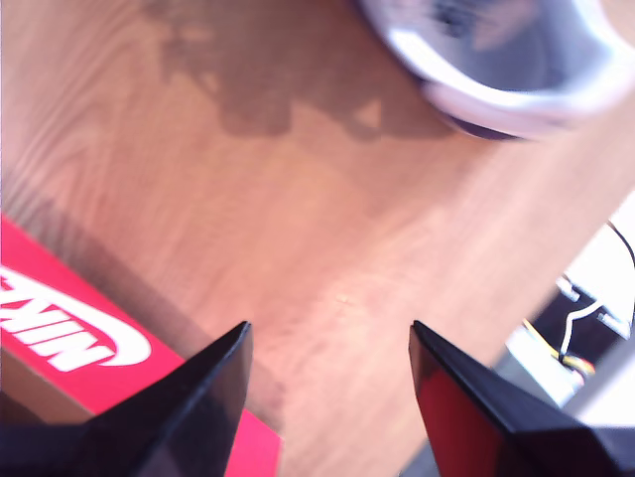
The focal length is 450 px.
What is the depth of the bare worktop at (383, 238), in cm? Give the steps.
Actual size: about 33.9 cm
Edges: (41, 238), (588, 238)
Size in pixels = 588 - 41 = 547 px
Distance = focal length * actual size / size in pixels = 450 * 33.9 / 547 = 27.9 cm
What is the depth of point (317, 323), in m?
0.292
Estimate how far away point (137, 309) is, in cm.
29.8
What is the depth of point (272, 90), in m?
0.263
